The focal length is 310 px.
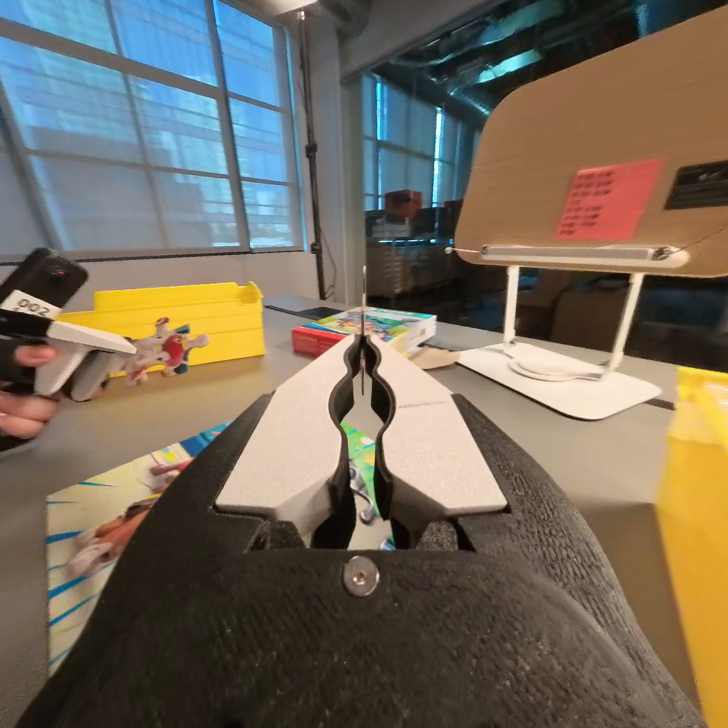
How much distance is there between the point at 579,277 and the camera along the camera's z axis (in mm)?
3272

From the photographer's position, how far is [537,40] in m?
3.09

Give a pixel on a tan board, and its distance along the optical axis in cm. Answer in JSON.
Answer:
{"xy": [590, 177], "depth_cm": 35.3}

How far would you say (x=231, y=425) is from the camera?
8.5 cm

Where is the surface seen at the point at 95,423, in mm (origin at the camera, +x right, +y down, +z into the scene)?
(-300, 66, 342)

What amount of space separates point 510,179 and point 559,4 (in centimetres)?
395.1

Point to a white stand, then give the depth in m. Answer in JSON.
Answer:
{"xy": [551, 374], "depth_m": 0.414}

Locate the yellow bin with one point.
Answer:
(177,319)

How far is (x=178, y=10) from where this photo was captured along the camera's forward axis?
2421mm

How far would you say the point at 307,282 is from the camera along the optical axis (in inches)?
150.91

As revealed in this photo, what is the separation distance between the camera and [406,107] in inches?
167.85

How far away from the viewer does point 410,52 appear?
3.24 metres

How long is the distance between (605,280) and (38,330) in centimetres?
404.5

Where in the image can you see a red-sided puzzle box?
(371, 327)

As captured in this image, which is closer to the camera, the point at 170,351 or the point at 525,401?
the point at 170,351

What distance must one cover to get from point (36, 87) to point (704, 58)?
3376 millimetres

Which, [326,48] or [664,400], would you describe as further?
[326,48]

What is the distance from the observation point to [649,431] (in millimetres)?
306

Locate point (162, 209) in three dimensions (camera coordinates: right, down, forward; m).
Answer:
(-1.750, -1.344, 2.657)

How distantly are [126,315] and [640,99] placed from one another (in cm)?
66.0

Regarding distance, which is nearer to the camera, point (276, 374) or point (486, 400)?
point (486, 400)
